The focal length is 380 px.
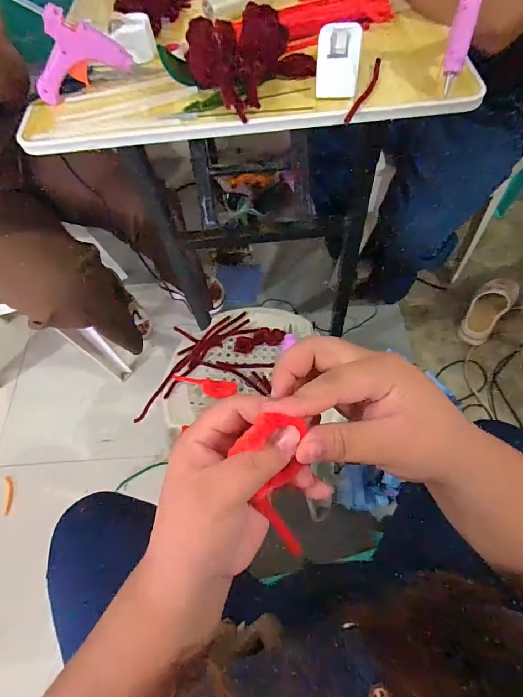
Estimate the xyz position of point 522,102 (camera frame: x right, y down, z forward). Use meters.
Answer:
(0.527, -0.495, 0.763)

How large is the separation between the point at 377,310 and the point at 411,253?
181 millimetres

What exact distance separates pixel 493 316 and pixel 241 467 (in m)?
1.158

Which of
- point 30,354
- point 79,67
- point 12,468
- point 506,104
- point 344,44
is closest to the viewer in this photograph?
point 344,44

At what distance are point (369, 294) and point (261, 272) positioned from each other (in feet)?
1.208

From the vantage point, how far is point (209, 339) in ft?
2.221

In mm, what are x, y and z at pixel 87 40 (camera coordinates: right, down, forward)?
(-221, -390, 489)

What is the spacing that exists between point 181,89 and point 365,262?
704 millimetres

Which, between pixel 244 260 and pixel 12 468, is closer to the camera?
pixel 12 468

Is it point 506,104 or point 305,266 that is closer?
point 506,104

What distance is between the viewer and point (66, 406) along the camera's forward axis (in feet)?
3.682

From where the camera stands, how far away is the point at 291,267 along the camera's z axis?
1.265 meters

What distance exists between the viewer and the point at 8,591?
97.4cm

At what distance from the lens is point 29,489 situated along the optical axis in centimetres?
102.7

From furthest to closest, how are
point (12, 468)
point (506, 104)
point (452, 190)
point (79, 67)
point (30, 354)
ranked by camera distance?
point (30, 354), point (12, 468), point (452, 190), point (506, 104), point (79, 67)

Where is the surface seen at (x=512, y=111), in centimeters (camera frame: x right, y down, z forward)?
(51.9, -48.8, 78.0)

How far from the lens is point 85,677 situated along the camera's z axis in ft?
0.744

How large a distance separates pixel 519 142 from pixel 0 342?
1441 mm

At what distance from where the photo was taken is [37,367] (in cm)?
113.1

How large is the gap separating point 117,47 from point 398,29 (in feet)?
1.304

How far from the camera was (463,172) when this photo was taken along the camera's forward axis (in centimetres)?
87.8

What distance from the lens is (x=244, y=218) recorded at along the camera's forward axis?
50.07 inches

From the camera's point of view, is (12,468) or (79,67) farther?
(12,468)
